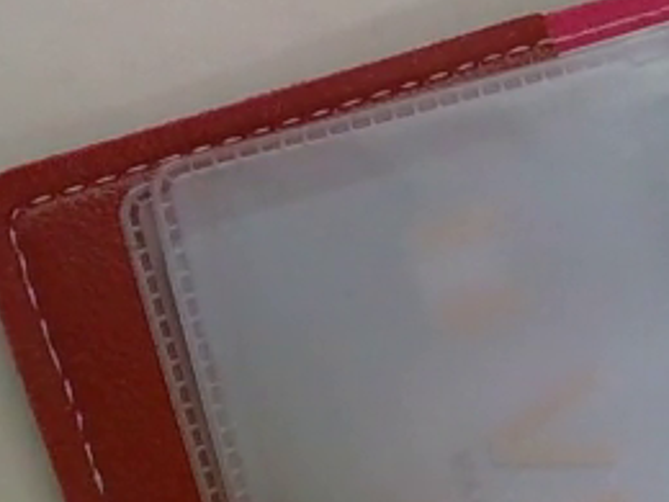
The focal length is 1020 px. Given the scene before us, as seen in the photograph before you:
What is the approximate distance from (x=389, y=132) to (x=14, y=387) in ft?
0.145

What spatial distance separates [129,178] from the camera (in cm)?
9.4

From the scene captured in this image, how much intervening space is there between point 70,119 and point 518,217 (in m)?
0.047

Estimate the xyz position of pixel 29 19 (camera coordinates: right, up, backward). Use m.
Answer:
(-0.028, 0.021, -0.092)

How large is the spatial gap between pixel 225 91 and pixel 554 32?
1.46 inches

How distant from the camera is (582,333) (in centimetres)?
11.1

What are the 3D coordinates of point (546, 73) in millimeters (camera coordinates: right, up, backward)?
(23, 19, -109)

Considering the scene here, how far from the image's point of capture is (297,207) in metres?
0.100

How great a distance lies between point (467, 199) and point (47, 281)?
43 millimetres

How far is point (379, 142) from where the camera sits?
0.337 feet

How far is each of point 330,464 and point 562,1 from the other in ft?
0.180

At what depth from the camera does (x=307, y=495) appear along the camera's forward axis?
10.1 cm

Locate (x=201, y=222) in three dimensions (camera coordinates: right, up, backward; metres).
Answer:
(-0.013, 0.003, -0.097)

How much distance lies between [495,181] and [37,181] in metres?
0.047

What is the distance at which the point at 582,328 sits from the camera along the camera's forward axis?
111mm

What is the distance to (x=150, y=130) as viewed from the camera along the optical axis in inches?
3.73

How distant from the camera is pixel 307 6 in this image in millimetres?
100

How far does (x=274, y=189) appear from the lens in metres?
0.099
